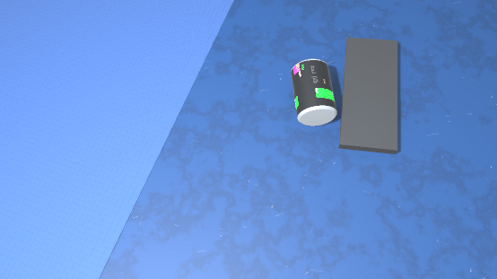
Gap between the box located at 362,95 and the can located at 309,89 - 1.3 cm
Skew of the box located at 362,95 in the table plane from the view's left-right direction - 81°
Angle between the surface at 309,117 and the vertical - 0°
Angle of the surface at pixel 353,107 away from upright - 90°
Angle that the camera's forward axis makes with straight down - 25°
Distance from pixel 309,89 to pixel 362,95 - 11.9 cm
